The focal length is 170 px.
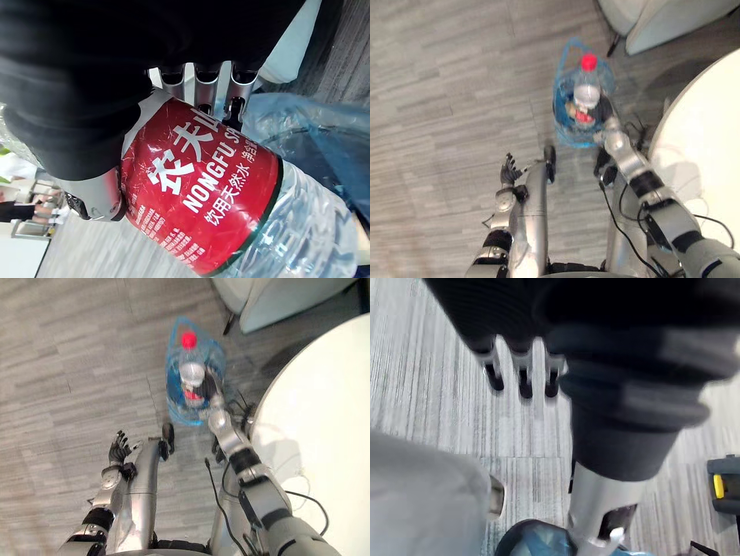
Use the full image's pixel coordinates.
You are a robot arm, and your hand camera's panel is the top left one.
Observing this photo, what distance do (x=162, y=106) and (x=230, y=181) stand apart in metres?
0.046

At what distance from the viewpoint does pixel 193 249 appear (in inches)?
3.09

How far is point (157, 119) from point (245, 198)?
0.052 meters

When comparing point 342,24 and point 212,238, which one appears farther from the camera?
point 342,24

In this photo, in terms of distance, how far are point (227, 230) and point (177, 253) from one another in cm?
2.8

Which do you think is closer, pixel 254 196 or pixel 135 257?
pixel 254 196

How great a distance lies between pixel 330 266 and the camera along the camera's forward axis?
73 millimetres

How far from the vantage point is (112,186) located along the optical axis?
74mm

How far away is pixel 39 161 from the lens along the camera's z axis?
0.064 meters

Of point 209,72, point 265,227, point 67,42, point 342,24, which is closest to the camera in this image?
point 67,42

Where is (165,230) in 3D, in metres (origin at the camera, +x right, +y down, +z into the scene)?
(-0.006, 0.039, 0.079)

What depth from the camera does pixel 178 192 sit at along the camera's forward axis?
74 millimetres

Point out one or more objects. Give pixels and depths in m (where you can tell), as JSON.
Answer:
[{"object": "red label", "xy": [196, 197], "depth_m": 0.073}, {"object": "blue bag", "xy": [324, 132]}]

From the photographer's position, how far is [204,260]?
7.9cm

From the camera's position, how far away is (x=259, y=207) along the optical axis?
0.073 metres

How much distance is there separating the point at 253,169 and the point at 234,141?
15 millimetres

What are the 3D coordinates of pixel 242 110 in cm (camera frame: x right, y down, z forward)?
(4.7, -2.6, 13.0)

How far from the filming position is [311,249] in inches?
2.87
